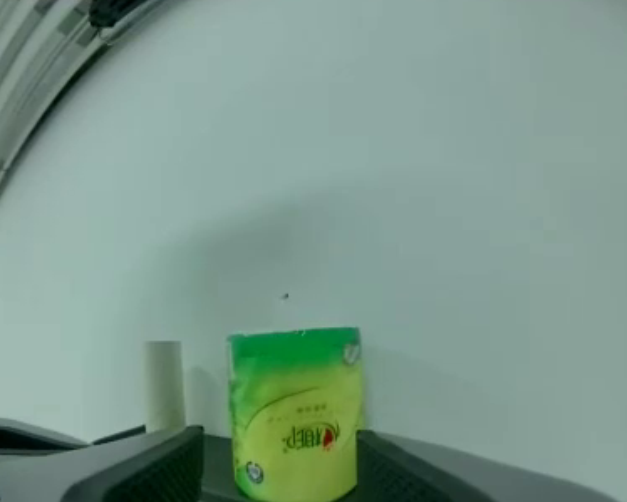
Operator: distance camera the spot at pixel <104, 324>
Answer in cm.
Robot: 29.0 centimeters.
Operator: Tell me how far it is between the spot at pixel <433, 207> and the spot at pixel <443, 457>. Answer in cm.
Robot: 19.7 centimeters.
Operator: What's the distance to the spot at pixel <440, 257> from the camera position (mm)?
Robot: 204 millimeters.
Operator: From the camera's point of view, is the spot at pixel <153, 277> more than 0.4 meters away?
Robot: Nope.
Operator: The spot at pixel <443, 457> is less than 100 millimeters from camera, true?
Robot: Yep.
